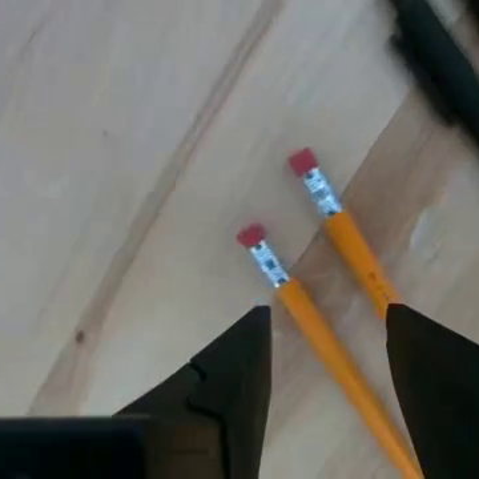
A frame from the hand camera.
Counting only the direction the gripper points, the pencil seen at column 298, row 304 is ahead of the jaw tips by 1.6 centimetres.
